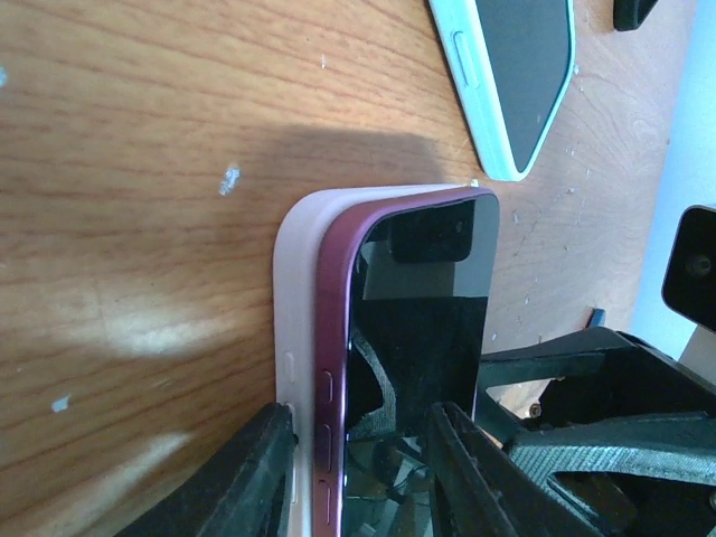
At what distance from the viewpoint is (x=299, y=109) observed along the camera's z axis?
0.293 feet

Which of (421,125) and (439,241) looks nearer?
(439,241)

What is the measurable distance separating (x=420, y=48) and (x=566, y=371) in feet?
0.418

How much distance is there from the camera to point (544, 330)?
273mm

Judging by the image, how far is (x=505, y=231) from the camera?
0.624 feet

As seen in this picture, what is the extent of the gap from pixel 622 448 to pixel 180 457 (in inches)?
4.45

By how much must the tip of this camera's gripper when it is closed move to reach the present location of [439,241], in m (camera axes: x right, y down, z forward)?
(0.018, -0.041, 0.004)

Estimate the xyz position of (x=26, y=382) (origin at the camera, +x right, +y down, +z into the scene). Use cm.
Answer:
(-4.6, 1.6, 6.1)

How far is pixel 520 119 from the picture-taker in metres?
0.148

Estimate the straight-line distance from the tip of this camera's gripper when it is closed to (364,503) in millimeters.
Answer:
19

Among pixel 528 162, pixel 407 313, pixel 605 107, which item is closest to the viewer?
pixel 407 313

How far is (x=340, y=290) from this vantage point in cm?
7.7

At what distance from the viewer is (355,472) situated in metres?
0.091

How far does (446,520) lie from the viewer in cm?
8.1

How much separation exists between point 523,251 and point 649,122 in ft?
1.130

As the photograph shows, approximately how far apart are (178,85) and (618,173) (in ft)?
1.267

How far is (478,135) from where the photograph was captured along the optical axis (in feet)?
0.470

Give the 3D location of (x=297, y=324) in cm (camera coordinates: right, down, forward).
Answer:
(-1.1, 1.1, 8.5)

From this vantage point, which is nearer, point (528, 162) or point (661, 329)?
point (528, 162)

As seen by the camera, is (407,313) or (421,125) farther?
(421,125)

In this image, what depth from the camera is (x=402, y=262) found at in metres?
0.089

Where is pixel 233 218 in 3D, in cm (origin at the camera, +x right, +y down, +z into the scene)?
(-2.3, -1.0, 8.2)

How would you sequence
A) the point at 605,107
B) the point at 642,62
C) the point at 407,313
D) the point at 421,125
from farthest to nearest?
the point at 642,62 → the point at 605,107 → the point at 421,125 → the point at 407,313

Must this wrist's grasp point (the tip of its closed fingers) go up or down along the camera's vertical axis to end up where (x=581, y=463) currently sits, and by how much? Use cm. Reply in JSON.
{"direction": "down", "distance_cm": 1.9}

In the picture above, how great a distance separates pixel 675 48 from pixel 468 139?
1.667 feet

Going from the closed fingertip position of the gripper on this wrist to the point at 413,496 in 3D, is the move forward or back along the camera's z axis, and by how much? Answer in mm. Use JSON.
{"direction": "forward", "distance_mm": 18}

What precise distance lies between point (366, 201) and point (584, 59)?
0.704 ft
